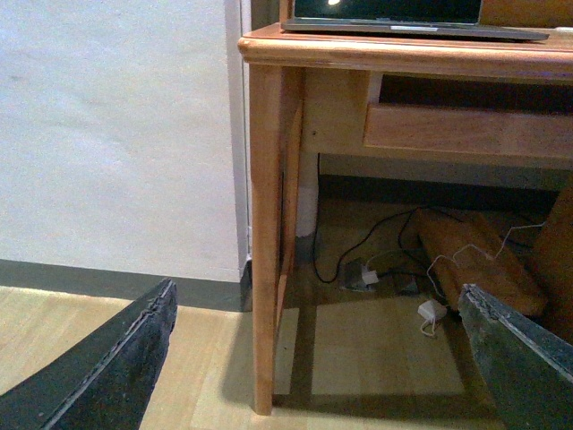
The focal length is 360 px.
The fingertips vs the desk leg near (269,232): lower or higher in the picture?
Lower
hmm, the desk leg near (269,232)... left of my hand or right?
Left
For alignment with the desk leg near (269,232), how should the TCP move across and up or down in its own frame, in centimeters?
Left 3.2 cm, then down 20.3 cm
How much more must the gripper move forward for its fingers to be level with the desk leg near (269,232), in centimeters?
36.0 cm
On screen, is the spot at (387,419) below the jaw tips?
Yes
